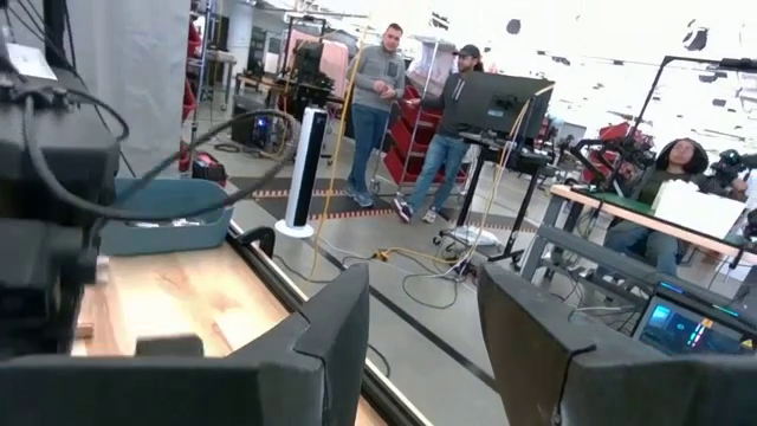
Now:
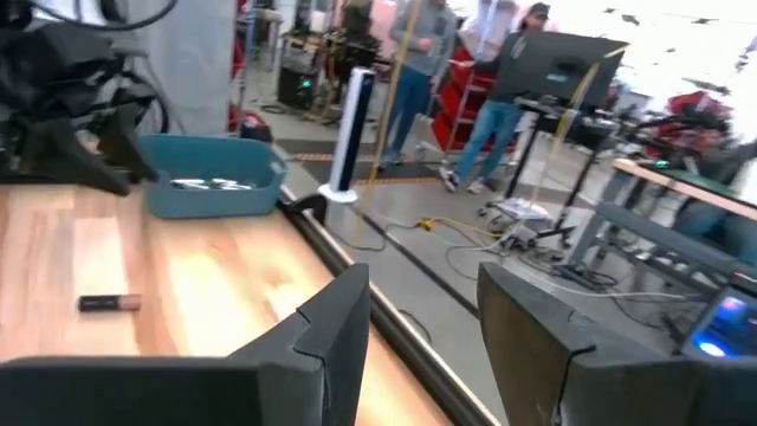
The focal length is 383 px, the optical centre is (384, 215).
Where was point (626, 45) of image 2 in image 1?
[553, 83]
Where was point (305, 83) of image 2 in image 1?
[260, 122]
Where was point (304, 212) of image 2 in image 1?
[252, 244]
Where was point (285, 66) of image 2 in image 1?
[239, 106]
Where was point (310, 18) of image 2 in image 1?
[263, 59]
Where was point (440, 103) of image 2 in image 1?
[392, 138]
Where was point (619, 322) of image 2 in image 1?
hidden
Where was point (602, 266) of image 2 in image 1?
[550, 286]
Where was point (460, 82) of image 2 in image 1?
[410, 118]
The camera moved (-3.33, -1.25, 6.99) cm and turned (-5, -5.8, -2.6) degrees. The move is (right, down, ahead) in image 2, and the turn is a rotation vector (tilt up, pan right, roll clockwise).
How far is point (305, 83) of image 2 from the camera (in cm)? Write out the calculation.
Match in image 1: (260, 122)
Lens distortion: small
Corrected for the turn = (260, 122) rotated by (5, 5.8, 2.6) degrees = (304, 84)
Shift in x = 304 − 305 = -1 px, too small to triangulate
Depth ≈ 480.8 cm
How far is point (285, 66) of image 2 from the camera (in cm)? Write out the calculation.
Match in image 1: (239, 106)
Lens distortion: small
Corrected for the turn = (239, 106) rotated by (5, 5.8, 2.6) degrees = (284, 67)
Shift in x = 284 − 285 = -1 px, too small to triangulate
Depth ≈ 485.9 cm
